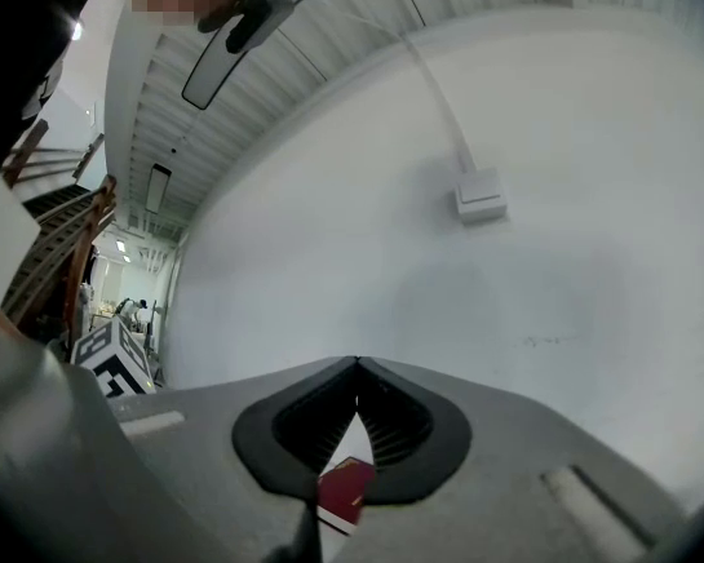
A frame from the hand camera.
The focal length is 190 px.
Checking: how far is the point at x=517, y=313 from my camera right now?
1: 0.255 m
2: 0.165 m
1
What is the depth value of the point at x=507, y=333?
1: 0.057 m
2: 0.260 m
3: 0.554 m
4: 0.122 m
2
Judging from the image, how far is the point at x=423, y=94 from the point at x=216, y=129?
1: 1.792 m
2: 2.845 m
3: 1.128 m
1
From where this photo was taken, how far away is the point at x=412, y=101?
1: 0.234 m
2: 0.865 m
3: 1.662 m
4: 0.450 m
4
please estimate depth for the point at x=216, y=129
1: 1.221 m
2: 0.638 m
1
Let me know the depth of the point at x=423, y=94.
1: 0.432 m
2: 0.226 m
1
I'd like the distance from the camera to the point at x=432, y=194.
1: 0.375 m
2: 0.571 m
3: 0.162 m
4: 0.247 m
1
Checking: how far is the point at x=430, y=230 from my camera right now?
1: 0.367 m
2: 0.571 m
1
